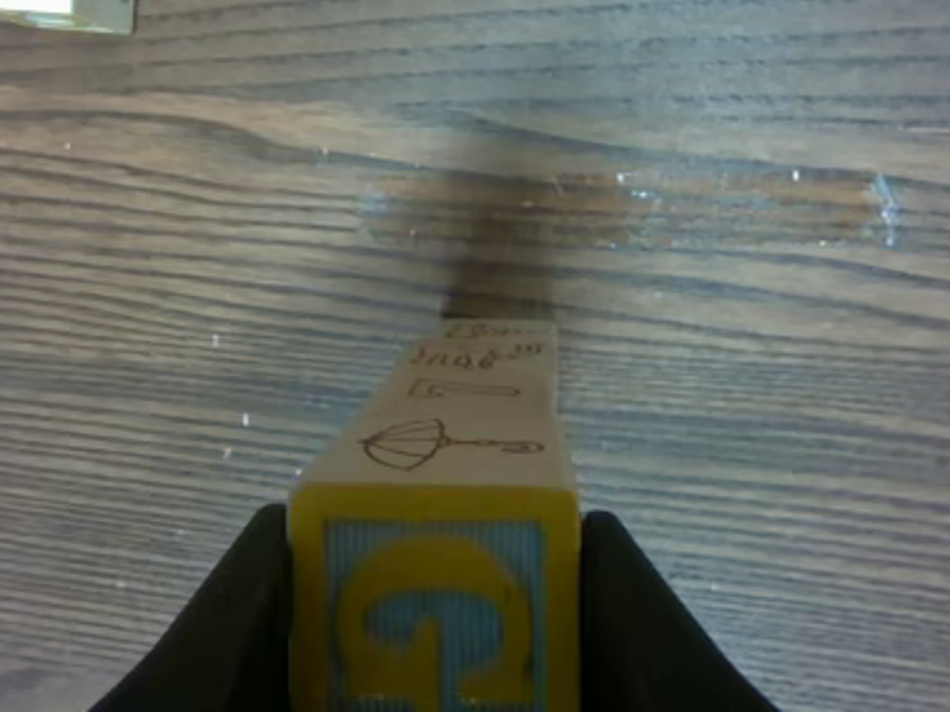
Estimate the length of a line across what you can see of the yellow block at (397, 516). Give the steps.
Actual size ≈ 2.9 cm
Opposite edges: (292, 516), (577, 516)
Size in the image = 577 − 292 = 285 px
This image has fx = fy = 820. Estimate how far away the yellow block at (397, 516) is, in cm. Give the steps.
Depth = focal length × actual size ÷ size in the image = 820 × 2.9 ÷ 285 = 8.3 cm
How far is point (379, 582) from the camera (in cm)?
8.3
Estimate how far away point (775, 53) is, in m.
0.194
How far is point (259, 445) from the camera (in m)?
0.218
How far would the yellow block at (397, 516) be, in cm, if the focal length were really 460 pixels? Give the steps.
Depth = focal length × actual size ÷ size in the image = 460 × 2.9 ÷ 285 = 4.7 cm
